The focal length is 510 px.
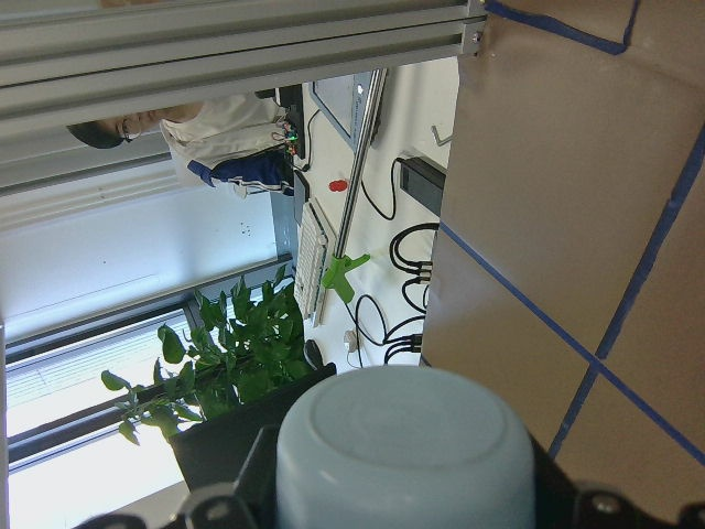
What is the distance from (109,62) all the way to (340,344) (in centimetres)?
108.7

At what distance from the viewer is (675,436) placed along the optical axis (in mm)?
398

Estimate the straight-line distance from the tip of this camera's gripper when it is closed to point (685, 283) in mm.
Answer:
294

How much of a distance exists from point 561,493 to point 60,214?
12.206ft

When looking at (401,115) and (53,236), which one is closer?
(401,115)

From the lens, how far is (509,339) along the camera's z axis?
55.6 centimetres

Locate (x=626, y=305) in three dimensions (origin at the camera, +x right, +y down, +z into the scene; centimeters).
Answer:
(21.4, 3.3, 40.4)

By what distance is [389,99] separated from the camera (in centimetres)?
76.6

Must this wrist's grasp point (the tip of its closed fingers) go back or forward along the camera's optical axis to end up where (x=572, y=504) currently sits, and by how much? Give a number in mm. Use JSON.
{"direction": "back", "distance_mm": 50}

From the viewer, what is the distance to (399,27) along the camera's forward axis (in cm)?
40.4

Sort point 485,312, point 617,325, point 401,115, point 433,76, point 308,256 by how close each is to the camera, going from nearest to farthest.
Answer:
1. point 617,325
2. point 485,312
3. point 433,76
4. point 401,115
5. point 308,256

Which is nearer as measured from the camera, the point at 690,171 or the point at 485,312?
the point at 690,171

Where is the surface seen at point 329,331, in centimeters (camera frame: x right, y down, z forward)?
(-6.8, 18.3, 140.6)

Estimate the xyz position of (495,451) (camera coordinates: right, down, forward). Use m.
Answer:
(0.028, 0.038, 0.104)

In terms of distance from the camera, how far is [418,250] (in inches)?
32.07

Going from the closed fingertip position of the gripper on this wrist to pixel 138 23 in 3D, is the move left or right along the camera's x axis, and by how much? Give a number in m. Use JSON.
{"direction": "left", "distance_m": 0.147}

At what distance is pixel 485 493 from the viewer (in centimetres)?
9.7

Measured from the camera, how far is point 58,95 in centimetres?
31.9

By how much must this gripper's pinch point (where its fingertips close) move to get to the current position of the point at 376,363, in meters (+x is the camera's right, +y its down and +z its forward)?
(0.036, 0.165, 0.999)

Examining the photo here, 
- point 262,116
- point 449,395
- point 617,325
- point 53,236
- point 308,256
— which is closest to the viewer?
point 449,395

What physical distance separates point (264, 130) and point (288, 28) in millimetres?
1068

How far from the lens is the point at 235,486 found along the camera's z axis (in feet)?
0.388

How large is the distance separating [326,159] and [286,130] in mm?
160

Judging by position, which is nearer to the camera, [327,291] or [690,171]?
[690,171]

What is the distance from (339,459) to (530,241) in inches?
16.51

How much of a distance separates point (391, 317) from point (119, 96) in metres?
0.743

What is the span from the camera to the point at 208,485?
3.250ft
